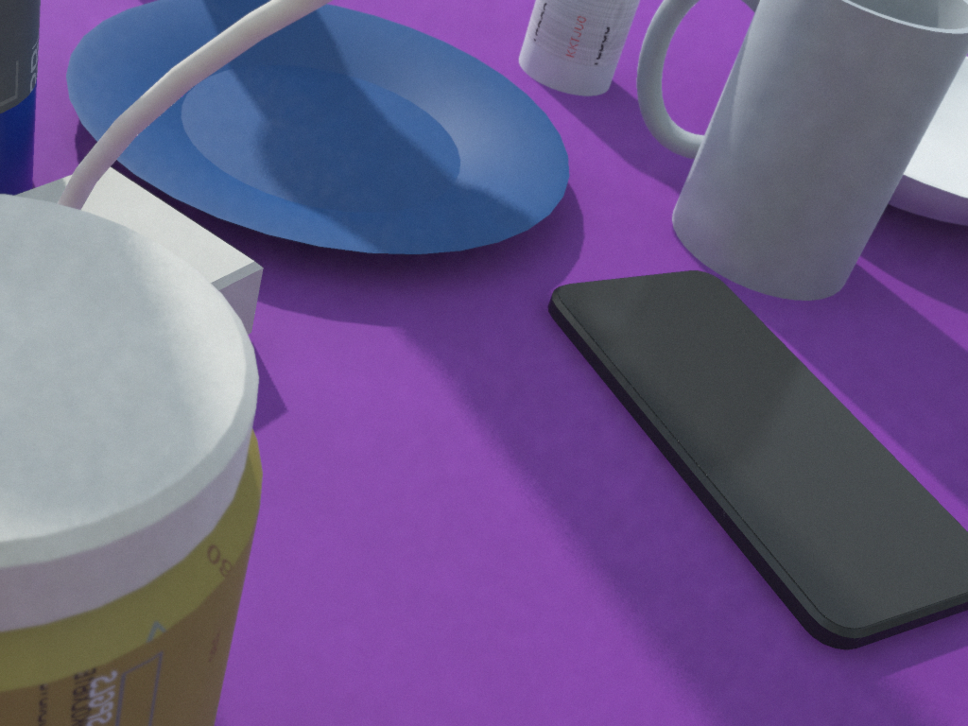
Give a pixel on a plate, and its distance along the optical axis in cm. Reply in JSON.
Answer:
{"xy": [327, 129], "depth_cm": 47.8}

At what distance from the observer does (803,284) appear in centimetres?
47.2

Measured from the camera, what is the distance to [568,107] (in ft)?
1.832

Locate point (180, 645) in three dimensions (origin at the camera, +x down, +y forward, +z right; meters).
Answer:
(0.037, 0.161, -0.040)

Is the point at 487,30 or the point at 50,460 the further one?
the point at 487,30

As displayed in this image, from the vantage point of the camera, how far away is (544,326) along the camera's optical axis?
42.0 centimetres

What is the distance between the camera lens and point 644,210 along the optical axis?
50.2 centimetres

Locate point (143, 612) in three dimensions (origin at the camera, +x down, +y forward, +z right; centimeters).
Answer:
(3.1, 15.4, -4.2)

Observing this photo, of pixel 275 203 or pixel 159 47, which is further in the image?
pixel 159 47

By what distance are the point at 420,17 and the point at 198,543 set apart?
1.554 feet

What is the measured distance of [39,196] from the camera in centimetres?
35.5

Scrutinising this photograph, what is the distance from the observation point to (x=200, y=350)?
0.168 metres

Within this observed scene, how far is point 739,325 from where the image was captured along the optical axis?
1.432ft

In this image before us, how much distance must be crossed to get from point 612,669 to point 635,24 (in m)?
0.436

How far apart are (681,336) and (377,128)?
6.02 inches

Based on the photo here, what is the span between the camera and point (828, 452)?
392 millimetres

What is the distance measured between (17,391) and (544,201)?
319mm

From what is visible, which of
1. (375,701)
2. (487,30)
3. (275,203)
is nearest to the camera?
(375,701)
